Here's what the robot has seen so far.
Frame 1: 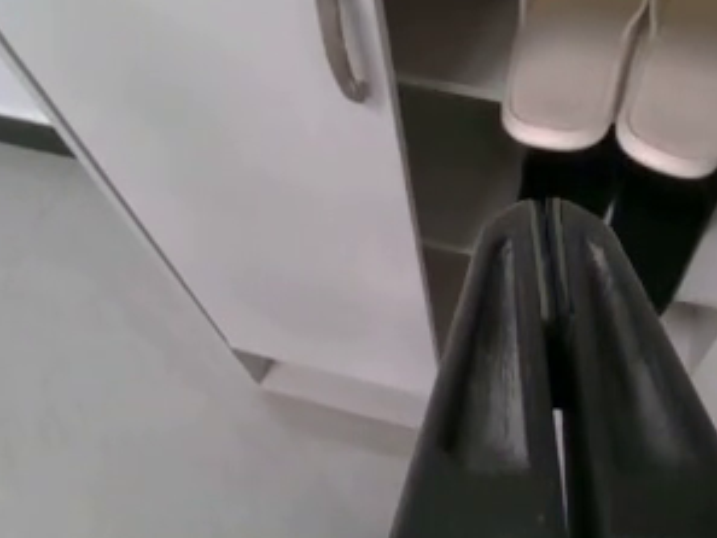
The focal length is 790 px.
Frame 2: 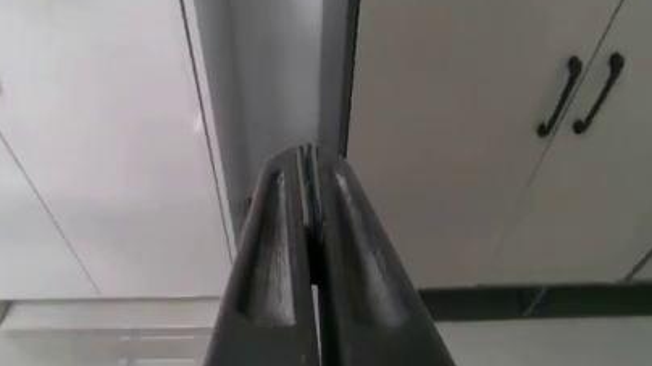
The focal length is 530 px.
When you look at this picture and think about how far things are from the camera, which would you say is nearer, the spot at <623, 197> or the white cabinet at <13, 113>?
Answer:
the white cabinet at <13, 113>
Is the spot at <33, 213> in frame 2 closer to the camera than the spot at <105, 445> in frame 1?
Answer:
yep
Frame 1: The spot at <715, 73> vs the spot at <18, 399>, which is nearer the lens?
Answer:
the spot at <715, 73>
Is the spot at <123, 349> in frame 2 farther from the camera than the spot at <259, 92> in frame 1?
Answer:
yep
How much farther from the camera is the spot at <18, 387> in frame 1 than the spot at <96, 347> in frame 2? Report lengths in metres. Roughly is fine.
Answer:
0.19 m
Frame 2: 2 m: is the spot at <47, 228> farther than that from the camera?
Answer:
nope
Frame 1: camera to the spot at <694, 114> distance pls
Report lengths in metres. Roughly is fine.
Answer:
roughly 0.52 m
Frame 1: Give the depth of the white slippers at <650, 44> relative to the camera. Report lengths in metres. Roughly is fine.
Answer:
roughly 0.55 m
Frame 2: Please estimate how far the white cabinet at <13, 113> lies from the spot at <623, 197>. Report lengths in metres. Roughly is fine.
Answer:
roughly 1.04 m
